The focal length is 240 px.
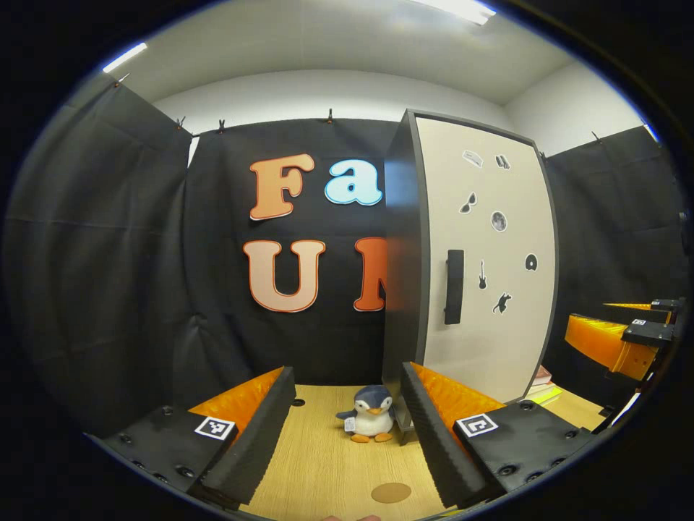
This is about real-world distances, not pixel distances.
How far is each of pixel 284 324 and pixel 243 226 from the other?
0.483 metres

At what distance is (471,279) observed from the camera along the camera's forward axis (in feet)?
1.280

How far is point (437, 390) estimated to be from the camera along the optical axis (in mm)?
103

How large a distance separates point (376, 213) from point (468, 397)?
863mm

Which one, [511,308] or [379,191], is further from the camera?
[379,191]

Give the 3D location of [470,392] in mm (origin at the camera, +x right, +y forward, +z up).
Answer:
(68, 93, -81)

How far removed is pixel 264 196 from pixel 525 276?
94.9cm

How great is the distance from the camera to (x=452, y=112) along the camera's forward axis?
114.7 centimetres

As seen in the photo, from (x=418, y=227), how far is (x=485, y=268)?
160 mm

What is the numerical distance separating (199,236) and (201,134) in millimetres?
669

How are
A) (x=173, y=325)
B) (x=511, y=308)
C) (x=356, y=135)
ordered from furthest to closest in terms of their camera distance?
(x=356, y=135), (x=173, y=325), (x=511, y=308)

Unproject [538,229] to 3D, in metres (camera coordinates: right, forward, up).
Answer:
(0.442, 0.393, 0.083)

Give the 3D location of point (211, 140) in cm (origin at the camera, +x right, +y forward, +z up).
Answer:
(-68.4, 87.5, 69.3)

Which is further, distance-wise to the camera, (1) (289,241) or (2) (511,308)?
(1) (289,241)

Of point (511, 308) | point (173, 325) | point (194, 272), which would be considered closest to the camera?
point (511, 308)

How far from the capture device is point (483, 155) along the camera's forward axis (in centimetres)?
39.6

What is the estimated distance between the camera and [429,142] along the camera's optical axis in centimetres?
40.0

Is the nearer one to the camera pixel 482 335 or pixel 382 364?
pixel 482 335

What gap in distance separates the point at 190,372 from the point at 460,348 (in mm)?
950

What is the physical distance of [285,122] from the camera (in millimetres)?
908

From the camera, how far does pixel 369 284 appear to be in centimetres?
85.6

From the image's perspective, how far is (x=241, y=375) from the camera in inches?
33.44

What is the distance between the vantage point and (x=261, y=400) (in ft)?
0.319
